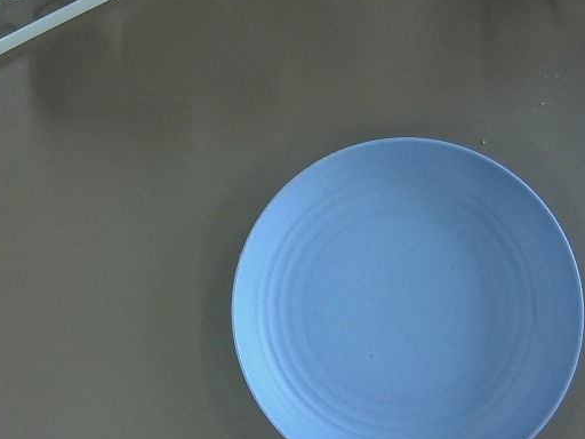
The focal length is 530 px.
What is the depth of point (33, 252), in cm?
38.4
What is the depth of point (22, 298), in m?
0.383
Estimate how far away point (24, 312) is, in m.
0.382
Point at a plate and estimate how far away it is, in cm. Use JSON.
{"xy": [409, 294], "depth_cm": 36.8}
